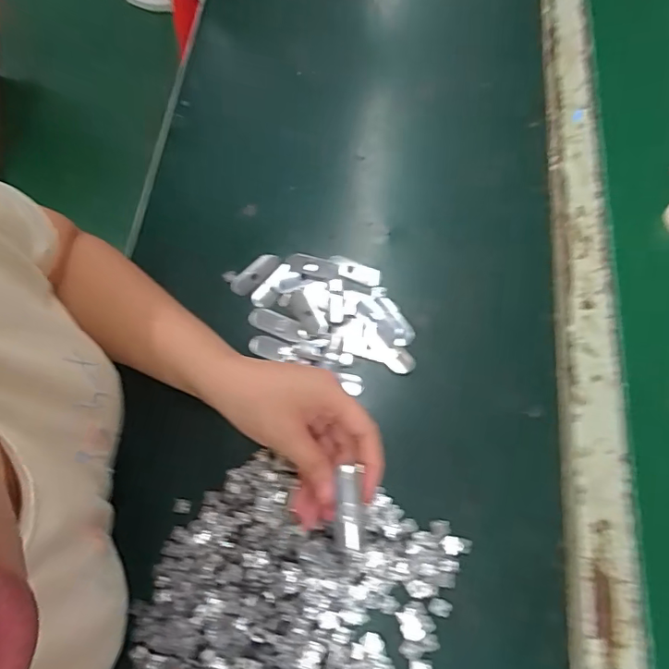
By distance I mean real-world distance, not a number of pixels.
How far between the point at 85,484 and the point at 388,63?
0.53 metres

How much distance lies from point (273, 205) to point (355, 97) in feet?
0.55

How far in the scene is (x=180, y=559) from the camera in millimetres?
386

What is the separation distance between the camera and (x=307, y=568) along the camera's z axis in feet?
1.26

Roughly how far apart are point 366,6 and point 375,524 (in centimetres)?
57.3

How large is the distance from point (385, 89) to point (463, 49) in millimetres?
116

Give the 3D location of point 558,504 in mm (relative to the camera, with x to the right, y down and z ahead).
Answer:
(176, 133, 408)

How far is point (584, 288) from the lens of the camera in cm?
47.4

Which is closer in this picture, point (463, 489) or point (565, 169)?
point (463, 489)

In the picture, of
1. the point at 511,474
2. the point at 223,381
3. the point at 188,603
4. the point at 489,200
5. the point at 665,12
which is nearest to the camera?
the point at 223,381

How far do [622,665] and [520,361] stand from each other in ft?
0.75

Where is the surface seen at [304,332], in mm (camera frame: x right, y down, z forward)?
(-26, -2, 454)

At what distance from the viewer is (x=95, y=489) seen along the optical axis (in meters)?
0.30

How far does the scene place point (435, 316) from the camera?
0.46 meters

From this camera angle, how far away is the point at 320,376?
0.33 m

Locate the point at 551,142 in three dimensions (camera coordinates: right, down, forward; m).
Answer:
(0.225, -0.199, 0.539)

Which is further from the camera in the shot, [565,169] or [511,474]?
[565,169]

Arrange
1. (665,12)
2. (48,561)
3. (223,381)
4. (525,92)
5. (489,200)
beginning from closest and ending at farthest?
(48,561) → (223,381) → (489,200) → (525,92) → (665,12)

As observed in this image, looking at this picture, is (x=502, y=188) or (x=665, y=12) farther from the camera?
(x=665, y=12)

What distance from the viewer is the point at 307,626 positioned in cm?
37.2

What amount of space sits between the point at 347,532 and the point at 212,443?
225 mm

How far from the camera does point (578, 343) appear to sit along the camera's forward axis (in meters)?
0.45

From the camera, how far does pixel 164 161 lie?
20.40 inches
